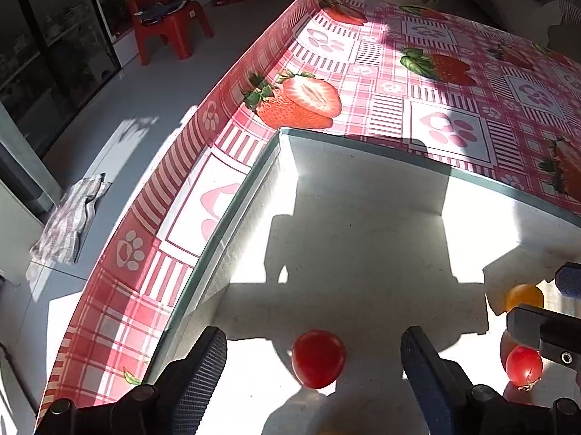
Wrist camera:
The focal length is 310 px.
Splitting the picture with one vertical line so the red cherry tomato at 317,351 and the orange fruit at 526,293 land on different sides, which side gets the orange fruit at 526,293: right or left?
right
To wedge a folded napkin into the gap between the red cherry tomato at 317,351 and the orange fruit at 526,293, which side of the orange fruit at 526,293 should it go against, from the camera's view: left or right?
left
